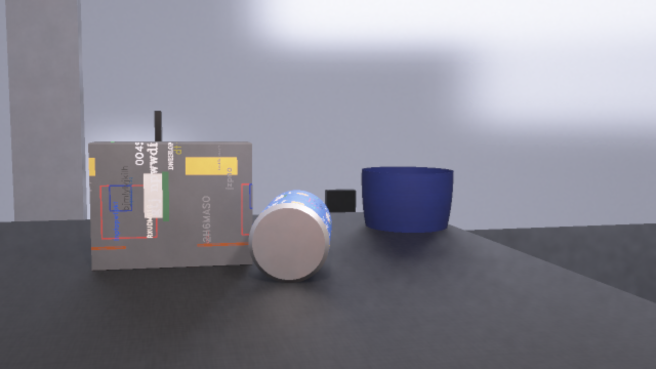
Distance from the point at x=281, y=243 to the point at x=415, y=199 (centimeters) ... 30.6
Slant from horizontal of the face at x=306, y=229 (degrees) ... 90
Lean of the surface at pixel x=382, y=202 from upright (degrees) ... 4
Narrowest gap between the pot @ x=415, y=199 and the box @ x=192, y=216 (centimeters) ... 22.4
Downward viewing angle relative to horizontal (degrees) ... 6
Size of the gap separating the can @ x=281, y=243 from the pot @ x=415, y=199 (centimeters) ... 18.0
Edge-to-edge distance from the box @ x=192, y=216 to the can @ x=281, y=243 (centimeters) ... 0.6
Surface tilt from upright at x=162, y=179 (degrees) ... 0
